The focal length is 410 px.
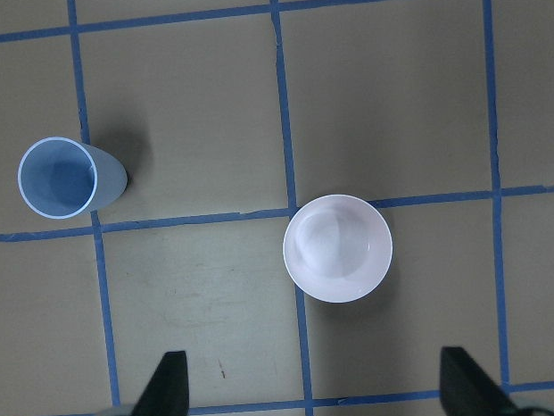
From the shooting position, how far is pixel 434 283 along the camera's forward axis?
0.50m

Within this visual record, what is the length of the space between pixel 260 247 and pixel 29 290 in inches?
11.50

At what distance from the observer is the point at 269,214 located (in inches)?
19.65

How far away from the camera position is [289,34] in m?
0.48

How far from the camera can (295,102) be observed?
49.0 cm

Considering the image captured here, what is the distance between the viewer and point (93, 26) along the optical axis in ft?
1.61

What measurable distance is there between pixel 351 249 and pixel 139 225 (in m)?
0.26

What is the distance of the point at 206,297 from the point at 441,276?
0.29 metres

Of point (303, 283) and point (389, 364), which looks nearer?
point (303, 283)

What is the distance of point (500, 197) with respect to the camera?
0.49 metres

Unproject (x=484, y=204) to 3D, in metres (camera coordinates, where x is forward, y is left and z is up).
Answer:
(0.490, -0.247, 0.004)

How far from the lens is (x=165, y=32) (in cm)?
48.9

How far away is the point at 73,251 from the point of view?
0.51 meters

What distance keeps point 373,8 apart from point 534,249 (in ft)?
1.12

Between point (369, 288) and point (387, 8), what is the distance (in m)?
0.32

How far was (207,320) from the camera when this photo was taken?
510mm

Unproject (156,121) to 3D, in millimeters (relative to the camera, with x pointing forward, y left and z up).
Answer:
(497, 144, 103)

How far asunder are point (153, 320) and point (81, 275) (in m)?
0.10

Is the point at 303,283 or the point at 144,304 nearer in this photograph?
the point at 303,283

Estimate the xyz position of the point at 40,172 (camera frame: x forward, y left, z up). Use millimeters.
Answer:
(428, 244, 36)
